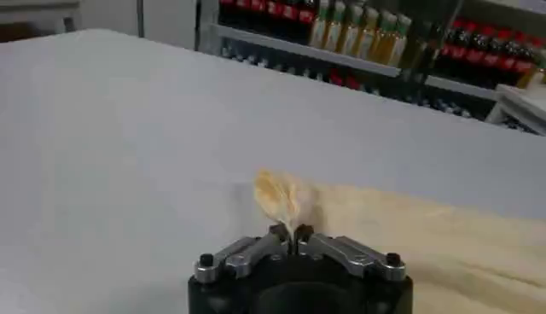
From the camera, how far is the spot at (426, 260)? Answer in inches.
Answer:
9.1 inches
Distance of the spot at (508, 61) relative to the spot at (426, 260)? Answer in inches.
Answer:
56.7 inches
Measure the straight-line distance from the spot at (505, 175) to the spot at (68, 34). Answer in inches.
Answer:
31.1 inches
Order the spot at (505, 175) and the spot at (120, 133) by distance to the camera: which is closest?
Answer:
the spot at (120, 133)
